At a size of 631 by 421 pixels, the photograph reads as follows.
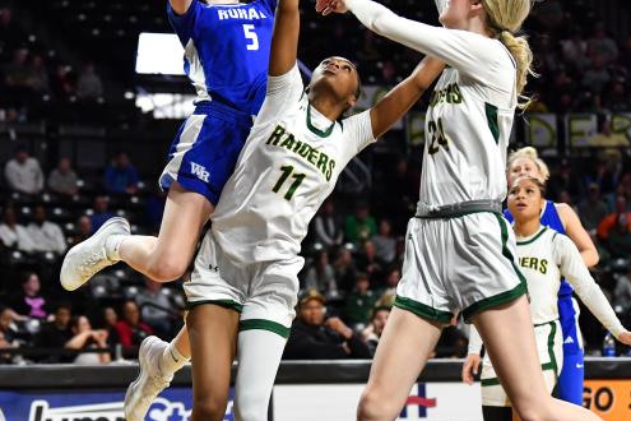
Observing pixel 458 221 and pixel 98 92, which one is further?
pixel 98 92

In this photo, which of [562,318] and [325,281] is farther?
[325,281]

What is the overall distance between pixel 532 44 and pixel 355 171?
617 cm

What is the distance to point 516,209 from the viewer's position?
30.0 ft

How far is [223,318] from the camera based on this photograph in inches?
237

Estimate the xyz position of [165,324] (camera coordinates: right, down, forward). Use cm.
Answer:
(-168, 128, 1714)

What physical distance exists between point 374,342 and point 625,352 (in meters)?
2.85

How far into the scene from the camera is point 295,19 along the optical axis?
5.85m

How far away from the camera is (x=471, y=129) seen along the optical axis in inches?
230

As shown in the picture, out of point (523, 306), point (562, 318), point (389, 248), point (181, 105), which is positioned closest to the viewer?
point (523, 306)

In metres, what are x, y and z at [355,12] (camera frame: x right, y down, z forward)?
(0.15, -0.75, 5.79)

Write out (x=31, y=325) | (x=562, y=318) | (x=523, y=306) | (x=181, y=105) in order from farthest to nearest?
(x=181, y=105), (x=31, y=325), (x=562, y=318), (x=523, y=306)

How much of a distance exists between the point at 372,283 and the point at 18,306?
461cm

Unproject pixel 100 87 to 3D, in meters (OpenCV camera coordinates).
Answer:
(-3.38, -1.93, 23.90)

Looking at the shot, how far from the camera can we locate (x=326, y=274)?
753 inches

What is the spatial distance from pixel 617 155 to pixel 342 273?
6297 mm

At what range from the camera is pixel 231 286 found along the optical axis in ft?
19.8

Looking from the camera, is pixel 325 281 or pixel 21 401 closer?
pixel 21 401

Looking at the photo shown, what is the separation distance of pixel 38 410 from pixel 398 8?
17.8m

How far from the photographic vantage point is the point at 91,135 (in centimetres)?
2208

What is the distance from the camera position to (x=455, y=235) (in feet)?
19.0

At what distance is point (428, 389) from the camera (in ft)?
40.6

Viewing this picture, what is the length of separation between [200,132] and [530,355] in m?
1.60
